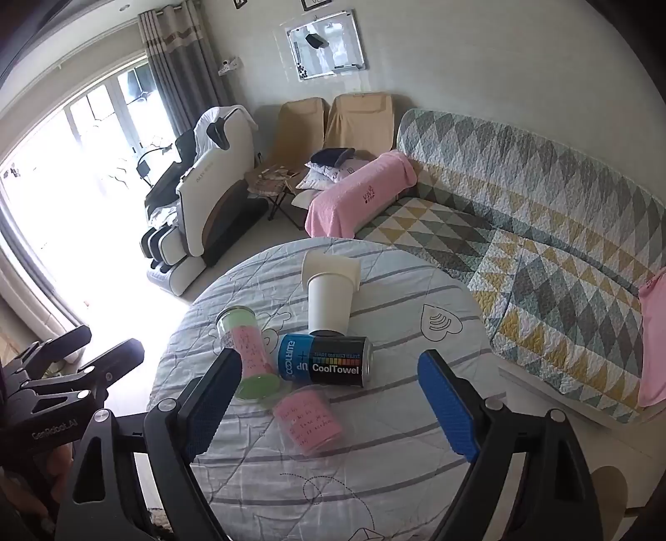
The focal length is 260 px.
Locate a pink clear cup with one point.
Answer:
(310, 418)

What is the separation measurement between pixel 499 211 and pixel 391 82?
0.919m

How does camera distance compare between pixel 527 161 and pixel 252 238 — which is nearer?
pixel 527 161

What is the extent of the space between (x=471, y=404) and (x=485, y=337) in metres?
0.308

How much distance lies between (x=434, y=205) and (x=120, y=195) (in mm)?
2718

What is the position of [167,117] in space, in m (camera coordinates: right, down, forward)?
(-1.506, -1.569, 1.671)

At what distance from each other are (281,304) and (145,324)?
1.679 m

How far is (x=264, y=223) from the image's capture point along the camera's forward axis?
2.034 m

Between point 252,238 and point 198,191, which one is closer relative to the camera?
point 198,191

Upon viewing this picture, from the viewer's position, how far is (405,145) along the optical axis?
1115 mm

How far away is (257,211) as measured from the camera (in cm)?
206.3

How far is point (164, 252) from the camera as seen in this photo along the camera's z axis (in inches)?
57.17

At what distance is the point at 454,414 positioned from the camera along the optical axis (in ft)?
0.260

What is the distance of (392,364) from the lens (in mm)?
324

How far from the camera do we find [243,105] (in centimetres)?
199.7

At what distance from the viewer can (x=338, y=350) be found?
11.52 inches

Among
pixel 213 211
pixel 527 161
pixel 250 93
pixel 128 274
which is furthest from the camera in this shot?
pixel 128 274

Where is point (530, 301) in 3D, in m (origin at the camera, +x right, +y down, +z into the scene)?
(0.675, 0.055, 0.664)
